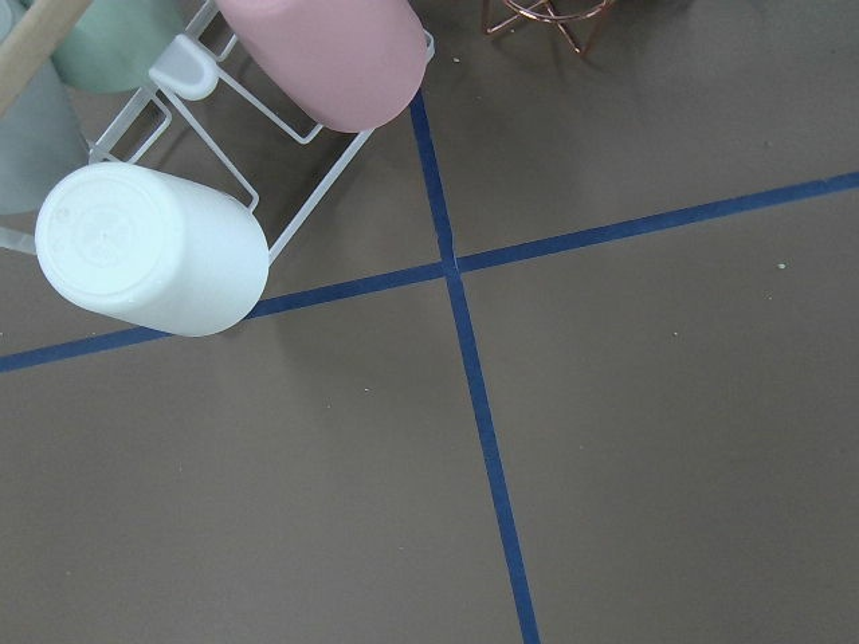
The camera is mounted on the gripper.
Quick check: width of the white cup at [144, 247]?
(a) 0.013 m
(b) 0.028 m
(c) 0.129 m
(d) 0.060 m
d
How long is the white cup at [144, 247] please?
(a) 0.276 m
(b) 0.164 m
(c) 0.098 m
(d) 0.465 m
c
